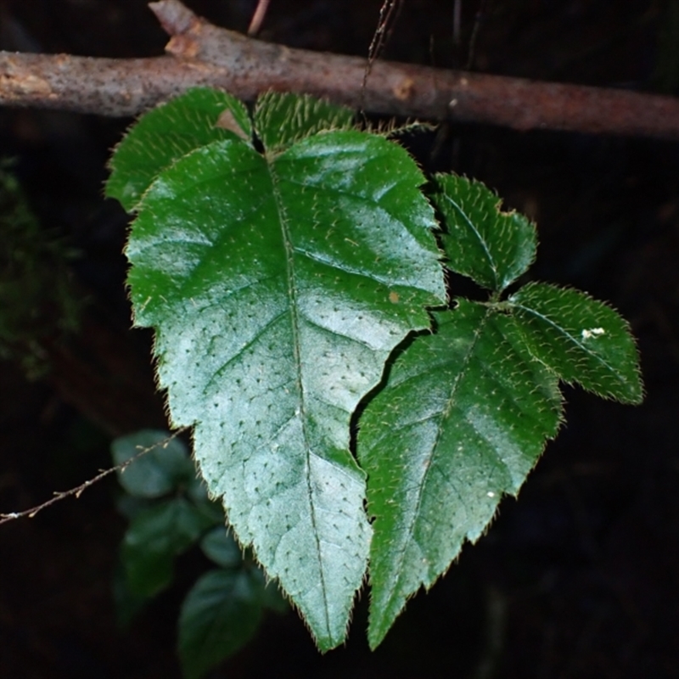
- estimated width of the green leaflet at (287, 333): 34 millimeters
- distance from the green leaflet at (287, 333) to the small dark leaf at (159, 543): 94 millimeters
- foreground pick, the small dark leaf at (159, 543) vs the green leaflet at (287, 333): the green leaflet
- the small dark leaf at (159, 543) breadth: 11 millimeters
